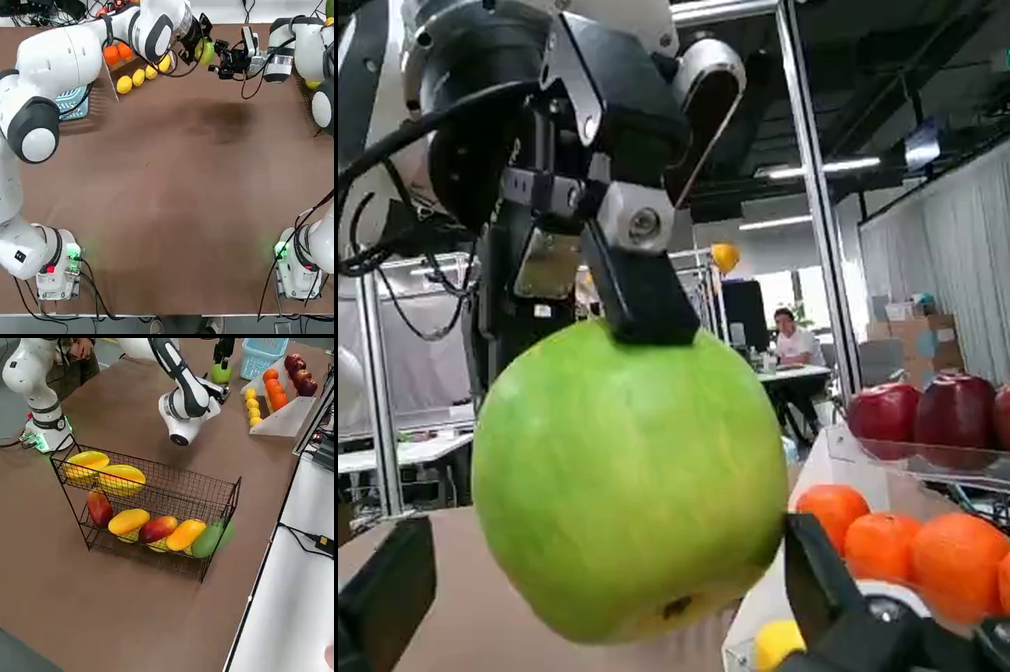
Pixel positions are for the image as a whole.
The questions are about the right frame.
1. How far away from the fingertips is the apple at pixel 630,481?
0.041 m
